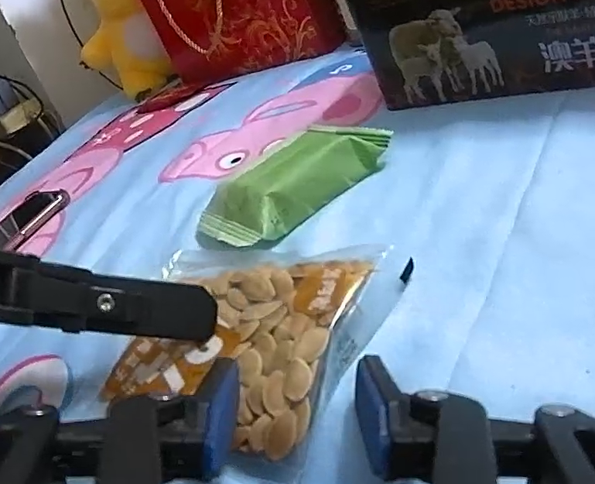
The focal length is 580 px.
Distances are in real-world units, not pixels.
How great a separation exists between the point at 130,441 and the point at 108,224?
0.303 metres

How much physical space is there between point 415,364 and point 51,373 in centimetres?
17.4

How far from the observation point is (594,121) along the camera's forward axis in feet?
0.743

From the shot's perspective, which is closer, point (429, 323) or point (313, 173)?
point (429, 323)

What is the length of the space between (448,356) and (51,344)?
20.3cm

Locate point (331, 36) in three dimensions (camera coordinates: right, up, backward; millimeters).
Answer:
(33, 197, -531)

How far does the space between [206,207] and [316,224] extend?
2.74 inches

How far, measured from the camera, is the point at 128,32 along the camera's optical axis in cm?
65.6

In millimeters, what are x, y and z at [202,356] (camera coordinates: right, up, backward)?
(-30, -36, -178)

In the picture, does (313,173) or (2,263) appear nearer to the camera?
(2,263)

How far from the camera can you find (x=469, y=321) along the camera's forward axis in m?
0.171

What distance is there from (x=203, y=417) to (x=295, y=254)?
0.147 meters

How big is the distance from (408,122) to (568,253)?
15.2cm

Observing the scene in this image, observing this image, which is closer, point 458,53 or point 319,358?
point 319,358

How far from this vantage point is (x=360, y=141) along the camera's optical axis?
270mm

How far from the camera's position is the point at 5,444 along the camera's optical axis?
0.077 meters

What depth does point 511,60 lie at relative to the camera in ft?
0.887

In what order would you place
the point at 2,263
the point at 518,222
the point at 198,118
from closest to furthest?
the point at 2,263, the point at 518,222, the point at 198,118

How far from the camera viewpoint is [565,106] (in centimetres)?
24.9

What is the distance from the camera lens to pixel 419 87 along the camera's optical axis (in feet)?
1.016

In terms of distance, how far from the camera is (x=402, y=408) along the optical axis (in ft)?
0.336

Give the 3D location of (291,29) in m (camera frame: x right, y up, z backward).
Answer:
(-0.006, 0.204, -0.530)

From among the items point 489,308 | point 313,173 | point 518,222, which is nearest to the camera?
point 489,308
